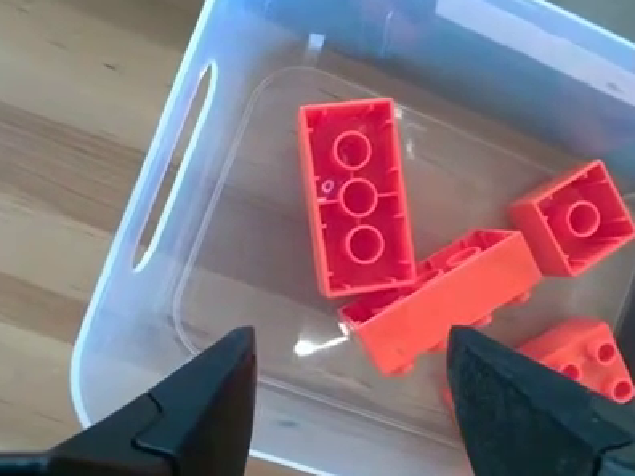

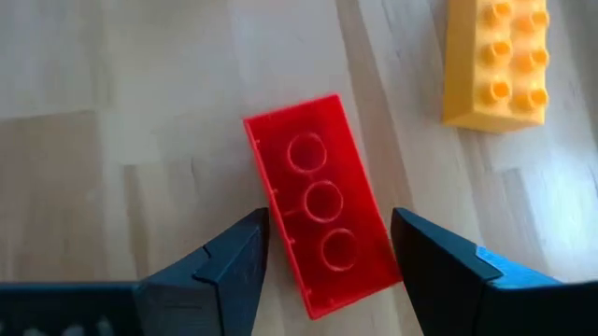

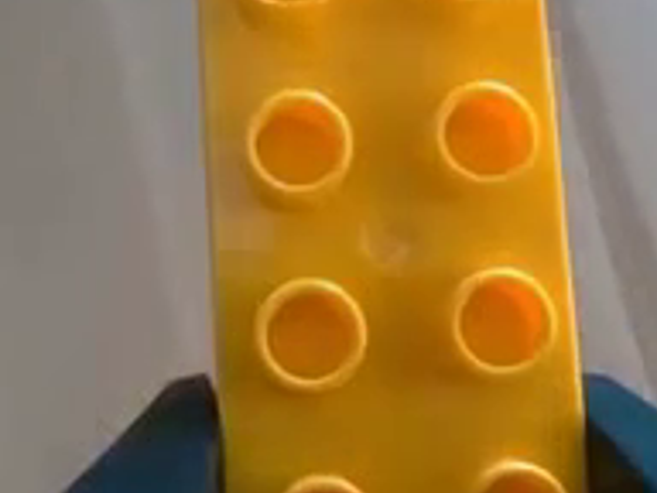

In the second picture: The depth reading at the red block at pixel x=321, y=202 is 95 millimetres.
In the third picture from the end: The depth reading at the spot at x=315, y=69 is 199 millimetres.
